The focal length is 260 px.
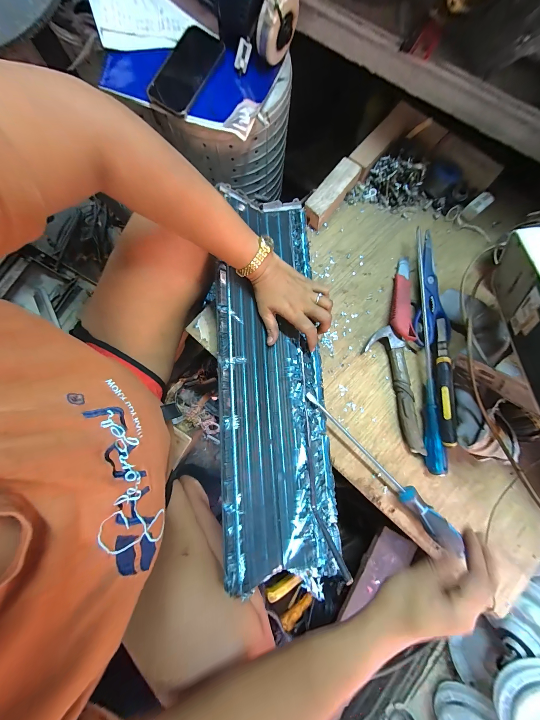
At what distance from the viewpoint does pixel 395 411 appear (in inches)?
16.56

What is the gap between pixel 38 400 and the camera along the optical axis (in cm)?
18.2

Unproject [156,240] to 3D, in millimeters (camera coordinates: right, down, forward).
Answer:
(-163, -171, 371)

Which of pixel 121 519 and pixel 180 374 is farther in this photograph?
pixel 180 374

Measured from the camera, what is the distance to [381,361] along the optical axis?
0.44 metres

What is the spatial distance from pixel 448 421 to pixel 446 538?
15.2 centimetres

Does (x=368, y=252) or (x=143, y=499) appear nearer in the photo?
(x=143, y=499)

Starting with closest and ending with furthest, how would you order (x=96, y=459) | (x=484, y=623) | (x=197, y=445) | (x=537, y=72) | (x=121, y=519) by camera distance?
(x=96, y=459) → (x=121, y=519) → (x=537, y=72) → (x=484, y=623) → (x=197, y=445)

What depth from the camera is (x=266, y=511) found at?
1.198 feet

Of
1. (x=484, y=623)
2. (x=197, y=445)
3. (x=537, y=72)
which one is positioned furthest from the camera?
(x=197, y=445)

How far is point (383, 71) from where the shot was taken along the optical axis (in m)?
0.47

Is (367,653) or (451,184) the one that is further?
(451,184)

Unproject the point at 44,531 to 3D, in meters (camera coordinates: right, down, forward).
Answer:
(-0.150, 0.115, 0.173)

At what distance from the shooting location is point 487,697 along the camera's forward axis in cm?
41.2

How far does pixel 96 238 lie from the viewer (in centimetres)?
83.3

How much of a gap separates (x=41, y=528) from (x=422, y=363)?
0.50 meters

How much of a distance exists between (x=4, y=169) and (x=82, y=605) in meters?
0.29

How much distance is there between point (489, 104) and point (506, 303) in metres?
0.35

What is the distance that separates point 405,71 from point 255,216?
36.4 centimetres

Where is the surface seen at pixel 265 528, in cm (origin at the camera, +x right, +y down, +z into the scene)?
(-0.6, 23.5, 36.0)

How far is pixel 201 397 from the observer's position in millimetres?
700

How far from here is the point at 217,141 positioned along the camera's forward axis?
1.715ft

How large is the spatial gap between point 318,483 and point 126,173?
0.43 m
